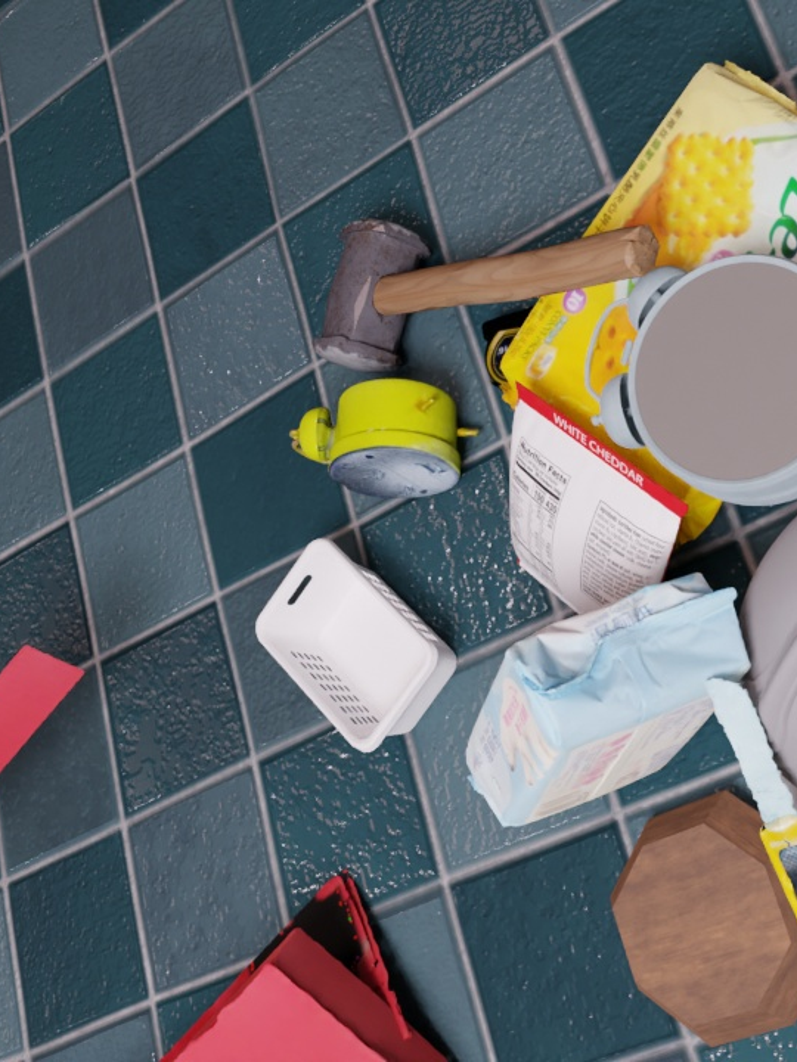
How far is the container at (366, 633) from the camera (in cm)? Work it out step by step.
Endpoints: (283, 578), (422, 716)
True size ≈ 12.4 cm
Size in the image = √((422 - 283)² + (716 - 578)²) = 196 px
Focal length ≈ 1350 px
Distance = focal length · true size / size in the image = 1350 · 12.4 / 196 = 85.4 cm
